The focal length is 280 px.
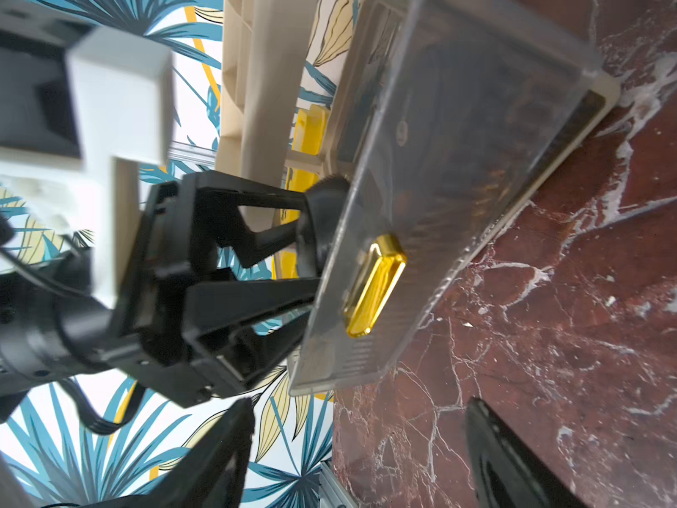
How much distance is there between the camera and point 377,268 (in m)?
0.11

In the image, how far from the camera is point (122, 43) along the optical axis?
0.289 feet

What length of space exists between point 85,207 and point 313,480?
83.7cm

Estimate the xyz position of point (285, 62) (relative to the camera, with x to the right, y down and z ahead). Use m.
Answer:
(-0.028, -0.096, 0.154)

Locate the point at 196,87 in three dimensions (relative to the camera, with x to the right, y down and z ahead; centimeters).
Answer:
(-29.3, -32.2, 60.6)

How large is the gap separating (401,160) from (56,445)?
84.9 cm

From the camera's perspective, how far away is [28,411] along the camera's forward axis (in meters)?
0.59

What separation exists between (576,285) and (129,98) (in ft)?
0.96

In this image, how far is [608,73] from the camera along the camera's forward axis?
0.21 metres

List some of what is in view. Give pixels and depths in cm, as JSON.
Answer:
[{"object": "gold handle", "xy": [373, 287], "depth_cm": 11.2}]

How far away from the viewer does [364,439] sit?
1.755 ft

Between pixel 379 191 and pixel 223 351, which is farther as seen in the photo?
pixel 223 351

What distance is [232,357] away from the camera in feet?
0.44

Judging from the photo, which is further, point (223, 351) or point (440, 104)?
point (223, 351)

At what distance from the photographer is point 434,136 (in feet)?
0.28

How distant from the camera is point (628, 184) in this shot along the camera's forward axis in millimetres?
191

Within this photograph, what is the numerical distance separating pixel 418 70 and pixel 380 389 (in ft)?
1.65

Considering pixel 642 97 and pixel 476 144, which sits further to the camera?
pixel 642 97
